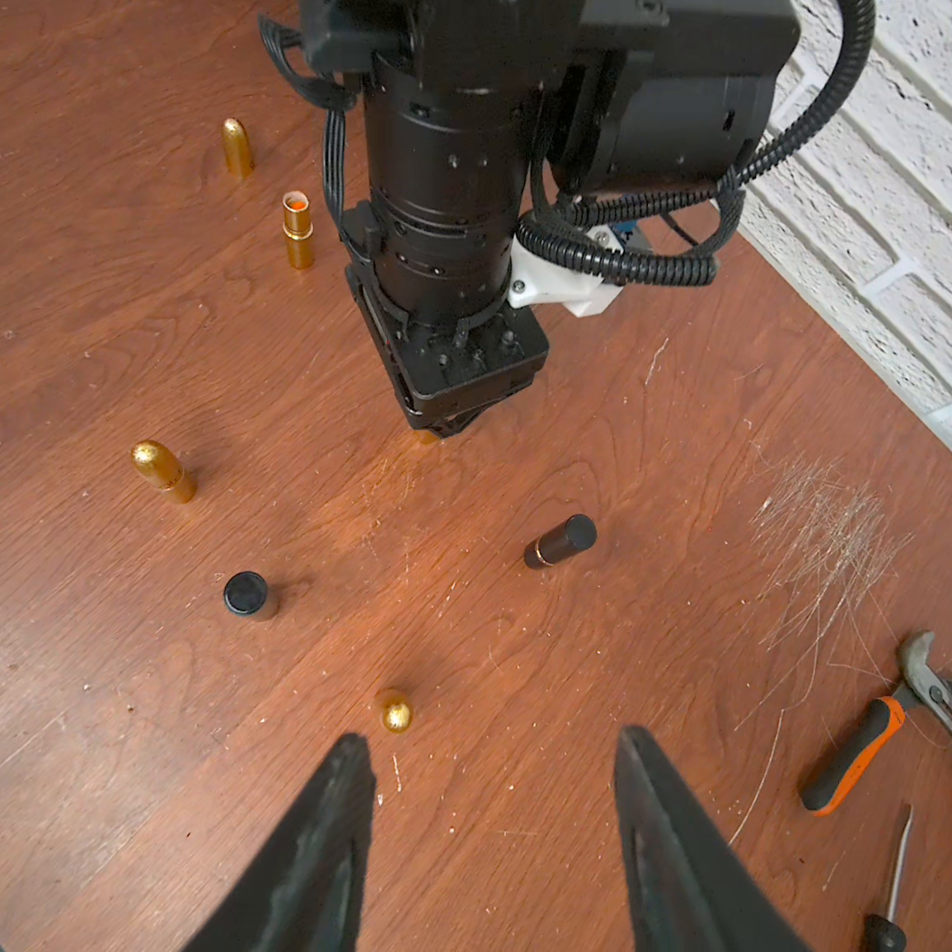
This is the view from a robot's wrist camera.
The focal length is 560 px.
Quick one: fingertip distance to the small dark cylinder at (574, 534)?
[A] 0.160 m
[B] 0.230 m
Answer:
B
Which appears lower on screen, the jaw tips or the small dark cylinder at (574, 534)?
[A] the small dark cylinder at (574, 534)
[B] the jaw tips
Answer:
B
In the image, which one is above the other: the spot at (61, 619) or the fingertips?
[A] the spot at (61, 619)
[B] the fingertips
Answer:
A
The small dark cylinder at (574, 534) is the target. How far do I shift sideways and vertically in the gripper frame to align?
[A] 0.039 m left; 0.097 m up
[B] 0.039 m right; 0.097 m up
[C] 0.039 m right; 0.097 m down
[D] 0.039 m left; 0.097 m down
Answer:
C
